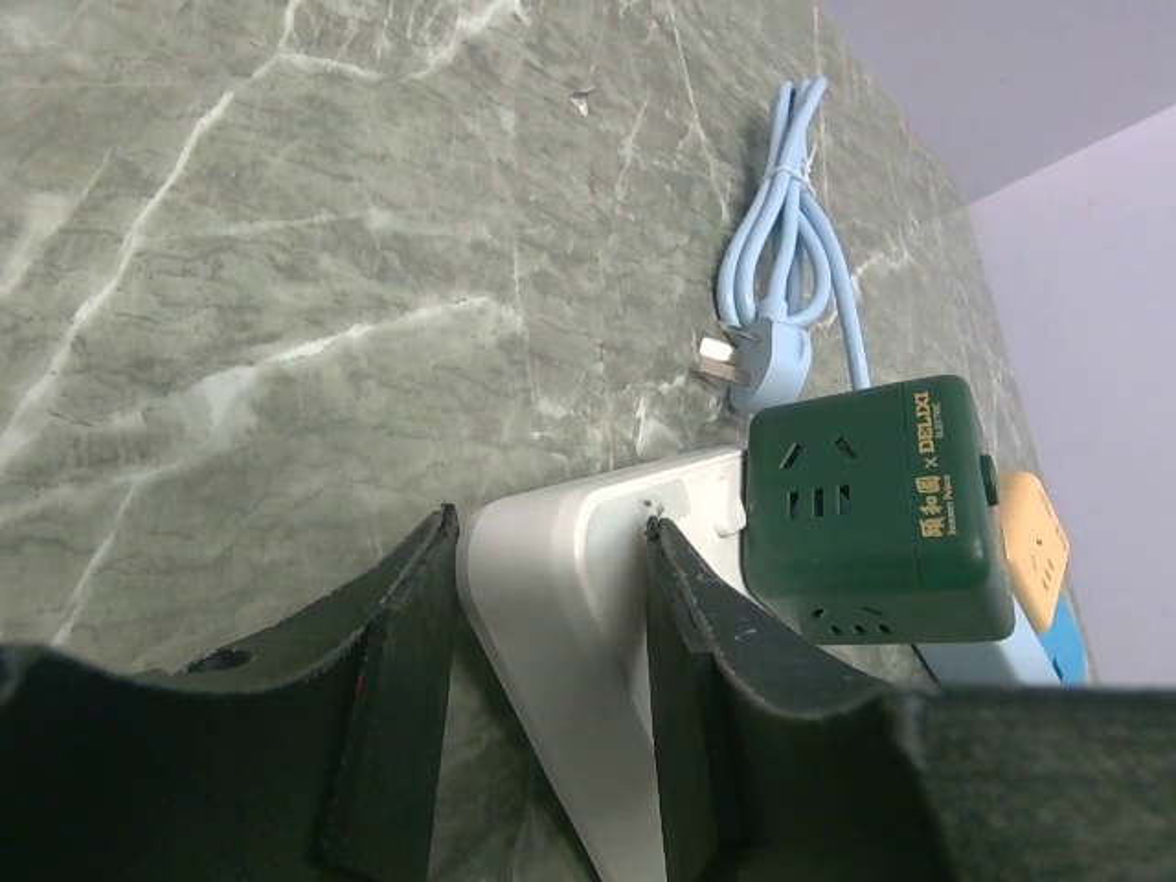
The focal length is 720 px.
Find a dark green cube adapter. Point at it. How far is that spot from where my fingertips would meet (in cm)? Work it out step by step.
Where the fingertips would meet: pixel (556, 531), depth ≈ 14.9 cm
Dark green cube adapter: pixel (871, 541), depth ≈ 16.6 cm
Forward = object depth − fingertip depth = 16.6 − 14.9 = 1.7 cm
Right of the fingertips ≈ 7.2 cm
Down from the fingertips ≈ 0.4 cm
Distance = √(forward² + right² + down²) = √(1.7² + 7.2² + 0.4²) = 7.4 cm
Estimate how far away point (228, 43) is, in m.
0.166
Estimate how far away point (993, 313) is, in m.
0.705
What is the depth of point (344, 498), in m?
0.155
